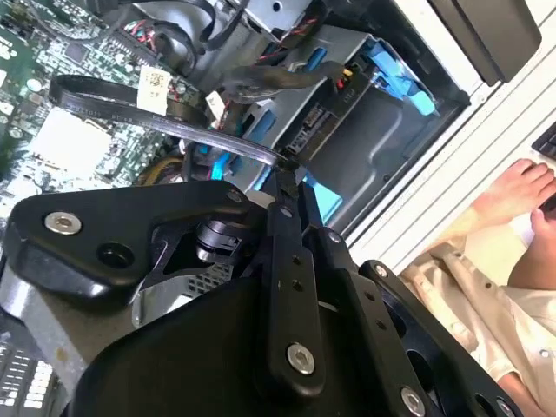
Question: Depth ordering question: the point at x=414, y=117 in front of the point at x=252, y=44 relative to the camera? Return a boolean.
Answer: true

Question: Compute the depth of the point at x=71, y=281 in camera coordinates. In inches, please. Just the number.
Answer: 2.5

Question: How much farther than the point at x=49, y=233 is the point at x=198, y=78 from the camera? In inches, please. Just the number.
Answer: 8.6

